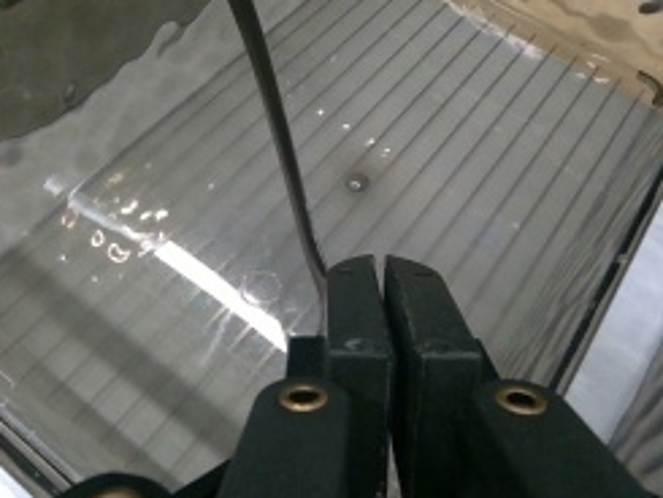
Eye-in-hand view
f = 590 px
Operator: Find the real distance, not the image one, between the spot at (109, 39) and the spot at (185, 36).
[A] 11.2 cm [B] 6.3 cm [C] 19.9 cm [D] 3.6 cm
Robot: [D]
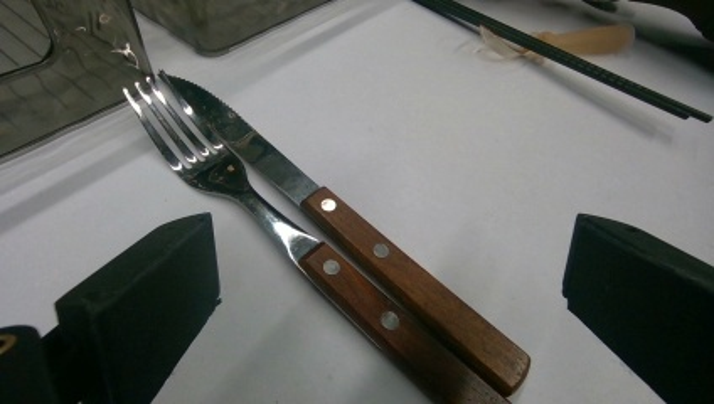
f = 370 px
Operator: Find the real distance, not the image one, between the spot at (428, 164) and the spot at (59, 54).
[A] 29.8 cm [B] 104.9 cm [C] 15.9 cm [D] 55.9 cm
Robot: [C]
